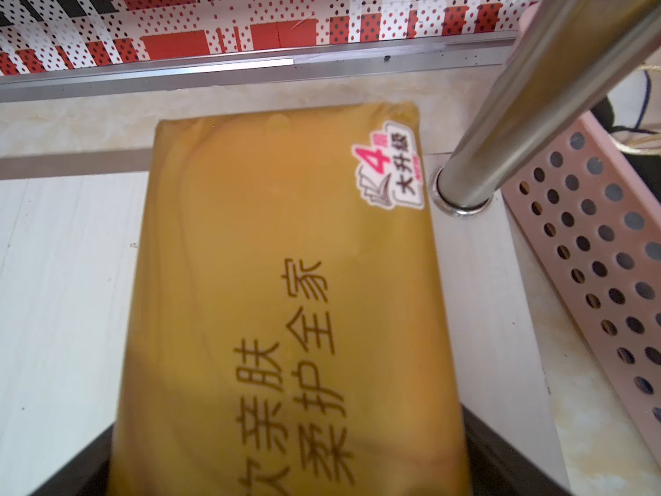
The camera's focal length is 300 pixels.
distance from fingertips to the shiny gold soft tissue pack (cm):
5
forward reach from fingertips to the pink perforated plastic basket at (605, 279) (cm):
8
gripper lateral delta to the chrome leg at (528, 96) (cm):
right 7
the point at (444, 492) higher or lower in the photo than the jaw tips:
lower
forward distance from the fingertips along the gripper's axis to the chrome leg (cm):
4
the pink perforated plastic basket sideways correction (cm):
right 17
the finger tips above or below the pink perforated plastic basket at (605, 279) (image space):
below
